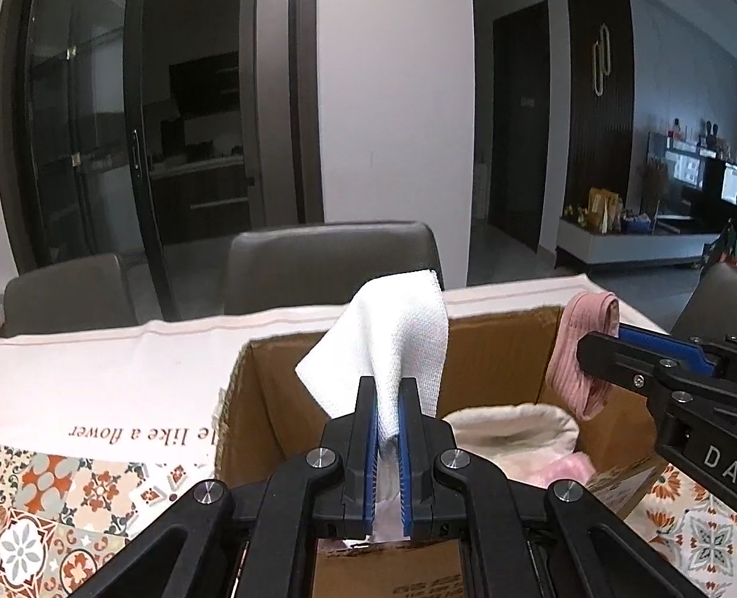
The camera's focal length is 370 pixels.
Could you estimate how much farther the point at (283,448) is from the camera than the point at (267,491)? (in m) Just the number.

0.20

Is the point at (417,177) more distant from the camera than 2 m?

no

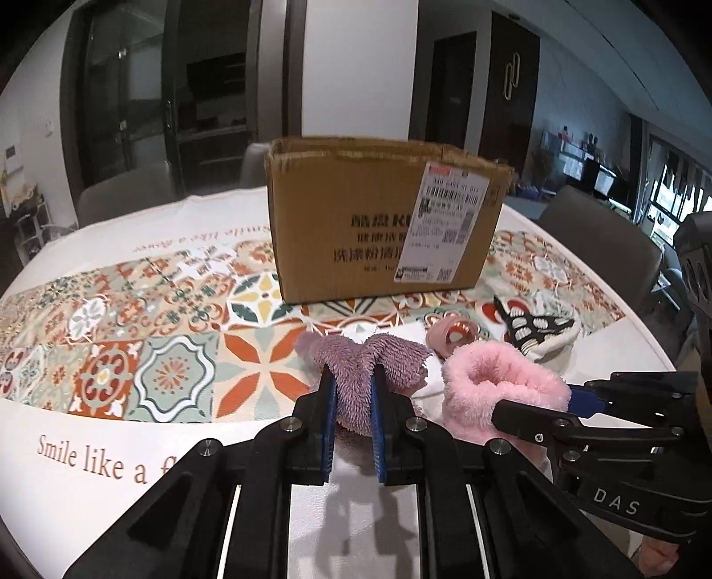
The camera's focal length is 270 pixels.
Is the point at (333,265) more distant from the camera than 0.1 m?

yes

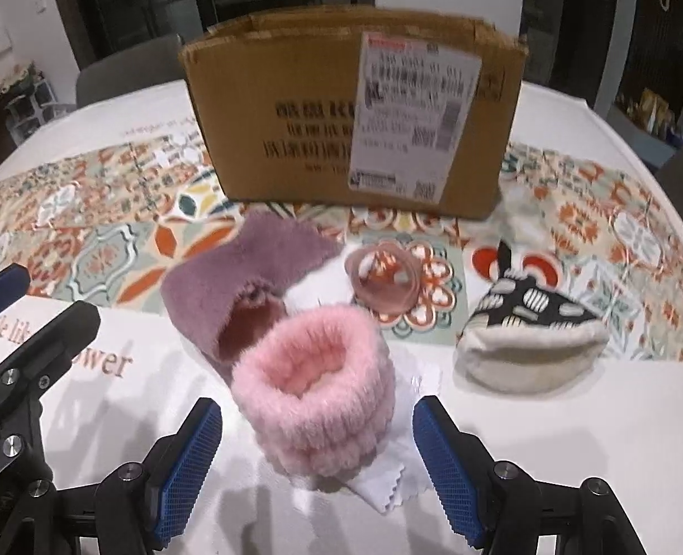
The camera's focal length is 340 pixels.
Is the point at (394,260) more distant from the camera than 0.13 m?

yes

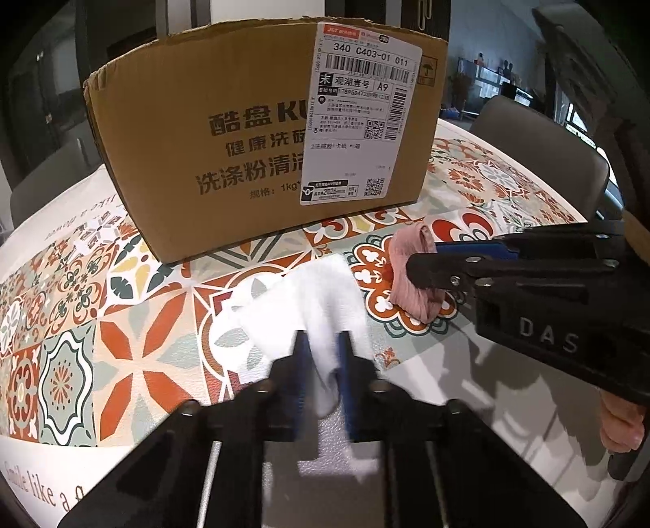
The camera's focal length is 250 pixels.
Is the point at (443,220) more distant from the camera than 0.1 m?

yes

